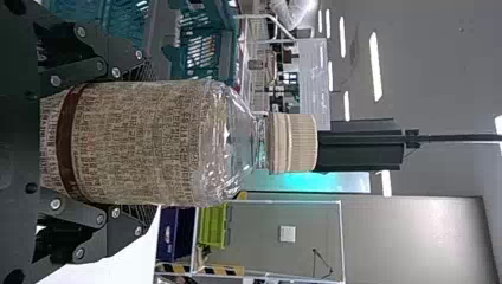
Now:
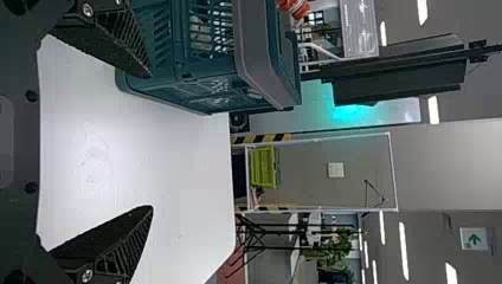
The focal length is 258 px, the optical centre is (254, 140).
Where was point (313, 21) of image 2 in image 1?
[287, 81]
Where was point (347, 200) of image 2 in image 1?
[296, 268]
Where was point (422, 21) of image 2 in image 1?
[377, 98]
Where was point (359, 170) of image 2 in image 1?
[310, 237]
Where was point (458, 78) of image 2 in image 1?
[397, 160]
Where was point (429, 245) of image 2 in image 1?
out of view
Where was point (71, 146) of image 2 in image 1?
out of view
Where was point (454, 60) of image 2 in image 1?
[393, 144]
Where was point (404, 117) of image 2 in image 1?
[354, 187]
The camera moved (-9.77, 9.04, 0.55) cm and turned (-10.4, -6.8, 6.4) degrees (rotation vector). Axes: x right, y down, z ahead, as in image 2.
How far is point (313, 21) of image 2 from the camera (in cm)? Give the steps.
Match in image 1: (287, 81)
Lens distortion: small
Corrected for the turn = (287, 81) rotated by (10.4, 6.8, -6.4) degrees = (312, 22)
Parallax in x = 312 − 313 = -1 px, too small to triangulate
Depth ≈ 905.1 cm
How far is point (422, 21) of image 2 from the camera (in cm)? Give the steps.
Match in image 1: (377, 98)
Lens distortion: small
Corrected for the turn = (377, 98) rotated by (10.4, 6.8, -6.4) degrees = (416, 26)
Parallax in x = 416 − 422 = -6 px, too small to triangulate
Depth ≈ 391.0 cm
